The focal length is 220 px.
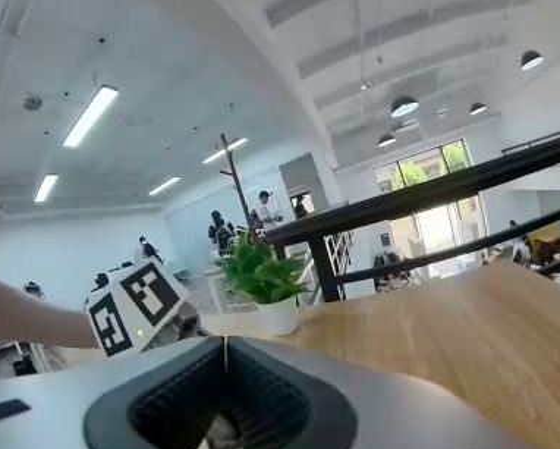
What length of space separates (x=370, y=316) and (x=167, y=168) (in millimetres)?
6951

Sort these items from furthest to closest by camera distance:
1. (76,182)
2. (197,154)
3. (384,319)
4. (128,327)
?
(197,154) > (76,182) > (384,319) > (128,327)

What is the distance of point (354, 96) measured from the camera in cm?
495.4

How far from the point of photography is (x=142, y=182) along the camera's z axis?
19.380ft

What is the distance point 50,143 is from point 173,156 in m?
3.264

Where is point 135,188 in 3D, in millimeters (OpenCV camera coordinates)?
(-4158, -1099, 5537)

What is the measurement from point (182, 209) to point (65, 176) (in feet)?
11.247

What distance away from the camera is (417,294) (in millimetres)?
563

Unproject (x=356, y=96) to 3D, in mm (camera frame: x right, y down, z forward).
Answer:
(1954, -3043, 5025)

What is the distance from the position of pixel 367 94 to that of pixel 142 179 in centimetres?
676.6

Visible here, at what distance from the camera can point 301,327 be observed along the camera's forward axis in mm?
562

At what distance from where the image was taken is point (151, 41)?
2.040 metres

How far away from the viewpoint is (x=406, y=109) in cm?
354.5

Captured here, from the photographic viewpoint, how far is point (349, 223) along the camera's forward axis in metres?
0.763

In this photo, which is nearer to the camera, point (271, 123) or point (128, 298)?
point (128, 298)

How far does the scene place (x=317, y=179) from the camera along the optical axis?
546.8cm

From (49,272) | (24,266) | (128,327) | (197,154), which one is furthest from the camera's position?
(197,154)

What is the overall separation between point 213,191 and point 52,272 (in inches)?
187.70

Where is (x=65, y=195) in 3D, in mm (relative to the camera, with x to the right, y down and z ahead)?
(-5132, -757, 3791)

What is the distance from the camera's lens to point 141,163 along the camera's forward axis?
5.136 metres

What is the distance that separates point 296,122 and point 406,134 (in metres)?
5.233

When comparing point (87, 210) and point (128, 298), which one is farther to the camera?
point (87, 210)

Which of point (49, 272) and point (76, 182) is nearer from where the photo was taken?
point (49, 272)
